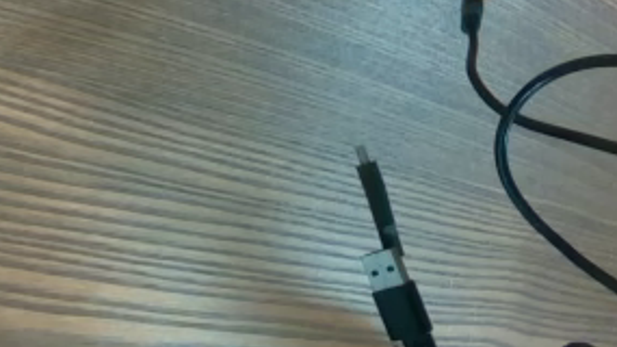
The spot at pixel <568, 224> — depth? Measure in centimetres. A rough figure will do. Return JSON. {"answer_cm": 48}
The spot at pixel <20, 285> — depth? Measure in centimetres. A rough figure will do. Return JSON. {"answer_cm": 32}
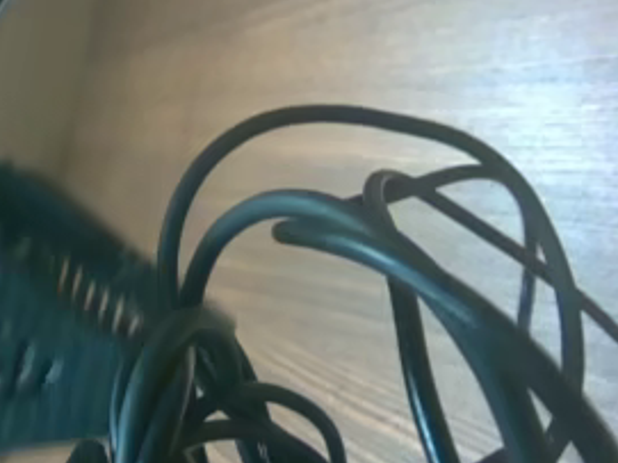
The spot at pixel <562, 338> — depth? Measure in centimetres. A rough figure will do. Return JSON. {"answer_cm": 37}
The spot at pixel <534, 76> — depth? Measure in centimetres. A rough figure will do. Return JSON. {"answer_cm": 40}
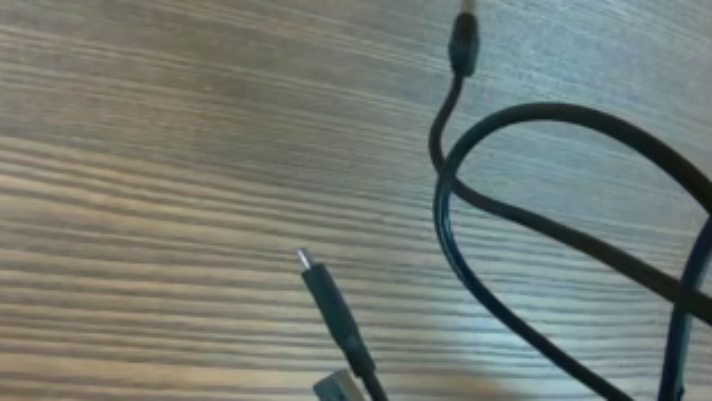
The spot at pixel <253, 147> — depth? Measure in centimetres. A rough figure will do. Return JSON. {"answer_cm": 29}
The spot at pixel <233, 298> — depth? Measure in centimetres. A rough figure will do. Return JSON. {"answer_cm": 32}
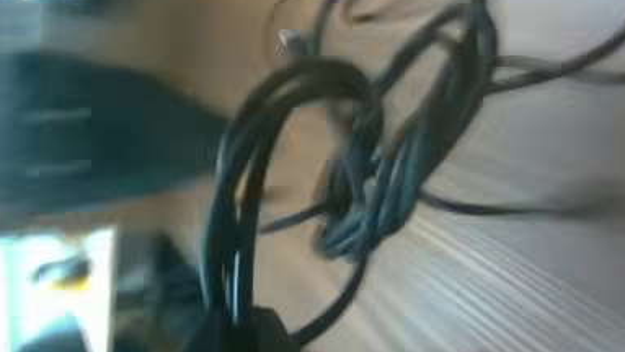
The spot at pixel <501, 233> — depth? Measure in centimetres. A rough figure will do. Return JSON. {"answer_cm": 37}
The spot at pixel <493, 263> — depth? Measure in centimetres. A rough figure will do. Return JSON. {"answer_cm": 38}
